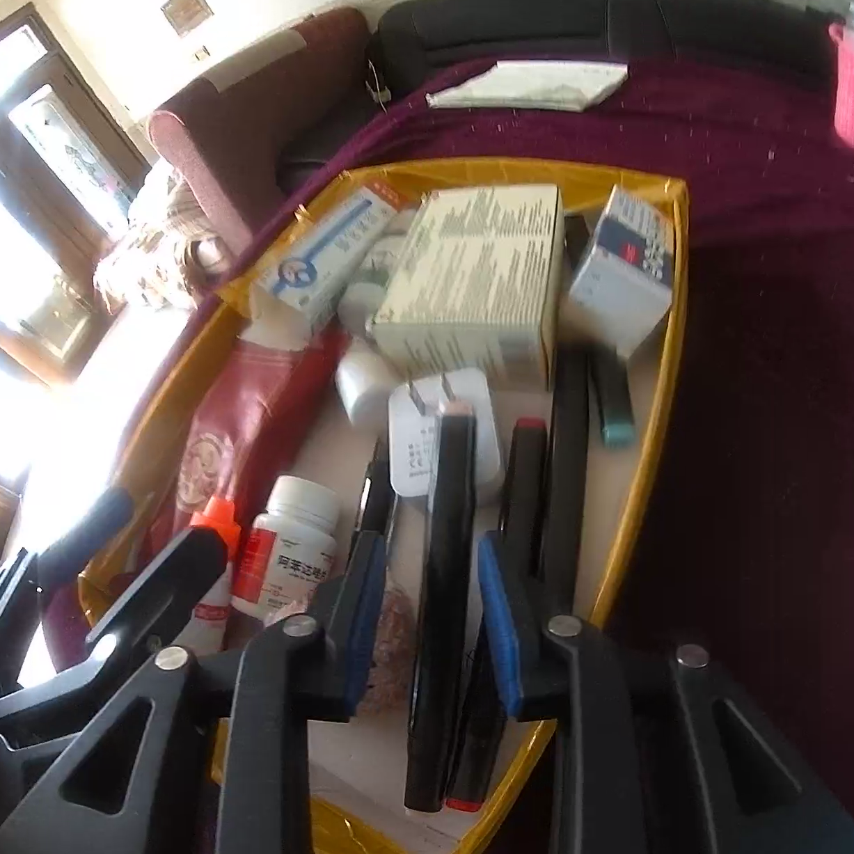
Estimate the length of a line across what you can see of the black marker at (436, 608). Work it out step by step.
True span ≈ 1.4 cm
Endpoints: (419, 607), (467, 612)
Span in pixels = sqrt((467 - 419)^2 + (612 - 607)^2) = 48 px
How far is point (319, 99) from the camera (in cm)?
107.0
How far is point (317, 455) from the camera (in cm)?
19.4
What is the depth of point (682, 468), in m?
0.148
